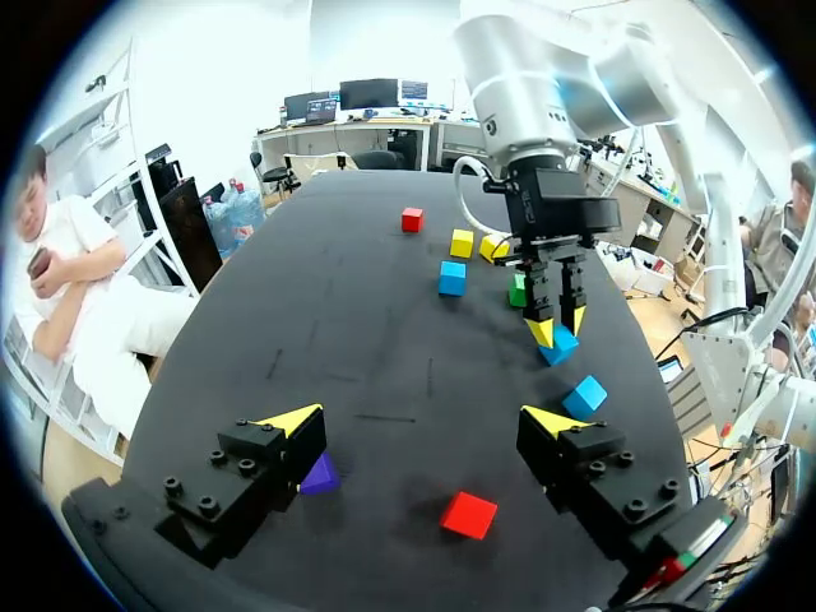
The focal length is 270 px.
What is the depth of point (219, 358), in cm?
24.6
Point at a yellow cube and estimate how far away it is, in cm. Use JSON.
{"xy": [463, 239], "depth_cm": 38.1}
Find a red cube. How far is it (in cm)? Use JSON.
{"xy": [468, 515], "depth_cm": 14.5}
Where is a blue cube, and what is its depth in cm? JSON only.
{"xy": [451, 273], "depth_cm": 32.4}
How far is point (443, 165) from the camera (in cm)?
247.5
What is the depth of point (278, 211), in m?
0.501
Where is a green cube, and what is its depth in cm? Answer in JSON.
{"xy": [517, 296], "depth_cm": 32.1}
